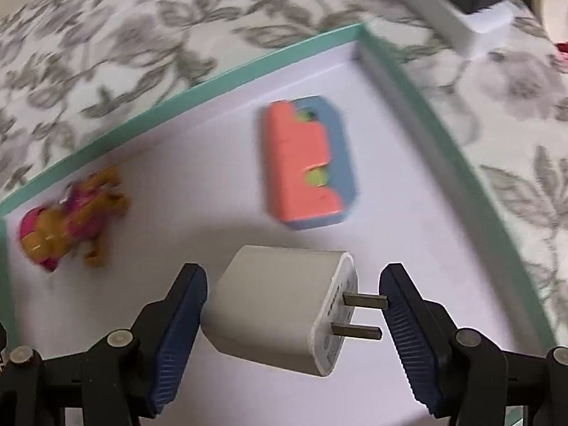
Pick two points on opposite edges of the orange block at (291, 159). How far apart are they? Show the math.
Physical size ≈ 3.3 cm
Opposite edges: (268, 164), (330, 153)
Size in the image = √((330 - 268)² + (164 - 153)²) = 63 px
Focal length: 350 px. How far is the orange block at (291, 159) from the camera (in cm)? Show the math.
Depth = focal length × physical size / size in the image = 350 × 3.3 / 63 = 18.3 cm
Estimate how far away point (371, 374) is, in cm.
15.0
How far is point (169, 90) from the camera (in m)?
0.236
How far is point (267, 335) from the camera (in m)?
0.093
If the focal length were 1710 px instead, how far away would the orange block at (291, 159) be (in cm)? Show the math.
Depth = focal length × physical size / size in the image = 1710 × 3.3 / 63 = 89.6 cm
